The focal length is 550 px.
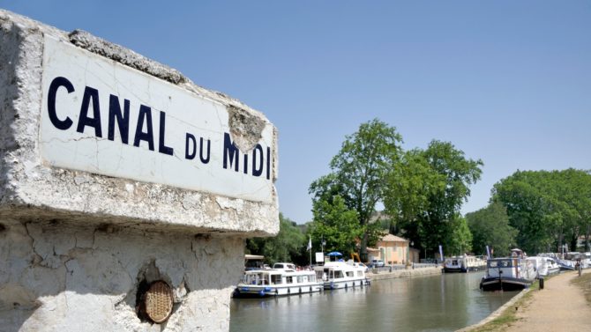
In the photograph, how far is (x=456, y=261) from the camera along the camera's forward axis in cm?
6138

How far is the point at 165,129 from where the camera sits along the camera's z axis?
264cm

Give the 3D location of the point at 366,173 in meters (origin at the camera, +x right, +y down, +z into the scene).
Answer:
(6.78, 0.67, 52.84)

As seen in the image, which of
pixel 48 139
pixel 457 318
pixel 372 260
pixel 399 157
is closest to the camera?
pixel 48 139

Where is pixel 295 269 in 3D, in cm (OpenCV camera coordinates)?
(3, 743, 3988)

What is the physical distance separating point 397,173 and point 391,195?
2277 mm

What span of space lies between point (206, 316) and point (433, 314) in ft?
76.2

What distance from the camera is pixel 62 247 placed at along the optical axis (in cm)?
228

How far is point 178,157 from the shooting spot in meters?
2.68

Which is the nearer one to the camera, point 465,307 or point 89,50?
point 89,50

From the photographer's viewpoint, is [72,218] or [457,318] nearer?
[72,218]

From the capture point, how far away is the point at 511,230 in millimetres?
77812

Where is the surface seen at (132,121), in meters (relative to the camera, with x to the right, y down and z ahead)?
(-0.72, -0.20, 2.46)

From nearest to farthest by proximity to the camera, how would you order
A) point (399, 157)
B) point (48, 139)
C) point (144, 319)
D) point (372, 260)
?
point (48, 139), point (144, 319), point (399, 157), point (372, 260)

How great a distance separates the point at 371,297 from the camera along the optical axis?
33062 mm

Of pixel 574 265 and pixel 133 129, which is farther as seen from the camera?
pixel 574 265

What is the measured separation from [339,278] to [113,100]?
3792 cm

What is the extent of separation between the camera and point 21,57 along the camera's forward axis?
205cm

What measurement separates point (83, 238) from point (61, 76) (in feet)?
2.26

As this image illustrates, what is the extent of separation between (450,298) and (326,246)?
17922 mm

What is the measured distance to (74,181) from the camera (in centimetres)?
217

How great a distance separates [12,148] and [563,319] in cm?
1811

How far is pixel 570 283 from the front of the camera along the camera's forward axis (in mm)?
34594
